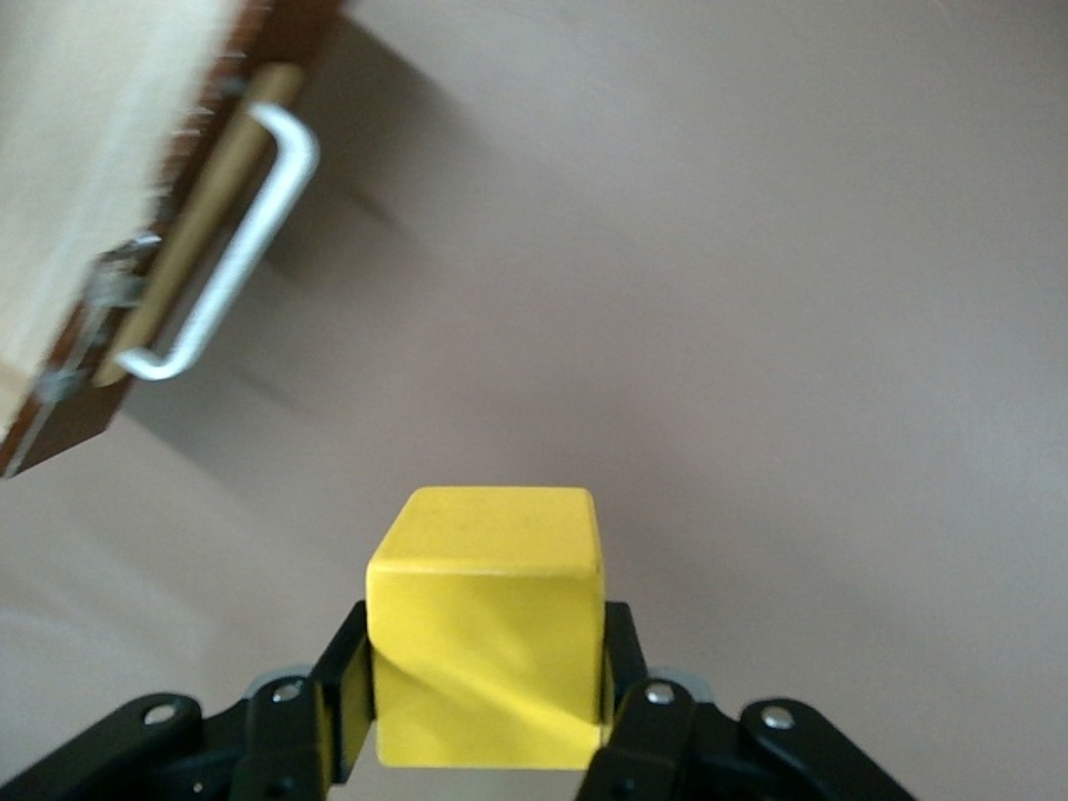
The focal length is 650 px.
In the real world, how wide is the small bright yellow cube?
1.9 in.

distance camera the small bright yellow cube
5.3 in.

